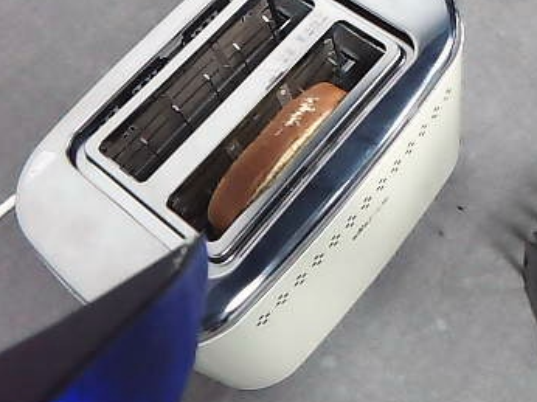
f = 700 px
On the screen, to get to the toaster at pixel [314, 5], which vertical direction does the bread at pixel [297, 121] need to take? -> up
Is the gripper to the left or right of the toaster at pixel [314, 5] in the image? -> right
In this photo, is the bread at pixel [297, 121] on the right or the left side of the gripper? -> left
